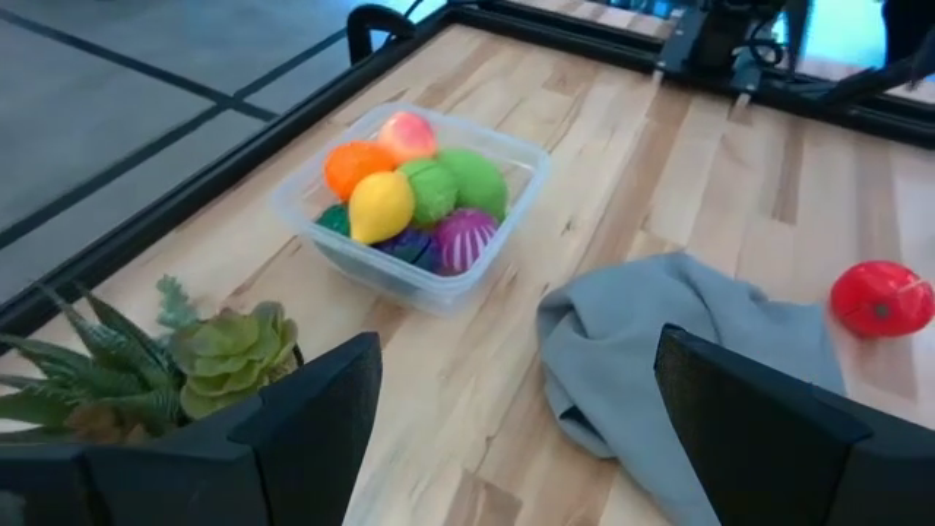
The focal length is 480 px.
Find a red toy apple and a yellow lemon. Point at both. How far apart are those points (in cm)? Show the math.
Red toy apple: at (881, 294), depth ≈ 33.8 cm
Yellow lemon: at (382, 206), depth ≈ 32.1 cm
Difference across the image ≈ 36.2 cm
Depth difference = 33.8 - 32.1 = 1.7 cm
Total distance = sqrt(difference across the image^2 + depth difference^2) = sqrt(36.2^2 + 1.7^2) = 36.2 cm
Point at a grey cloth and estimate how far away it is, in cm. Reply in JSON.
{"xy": [605, 314], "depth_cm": 30.9}
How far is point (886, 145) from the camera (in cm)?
53.6
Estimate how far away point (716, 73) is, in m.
0.585
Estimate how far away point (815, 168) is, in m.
0.502
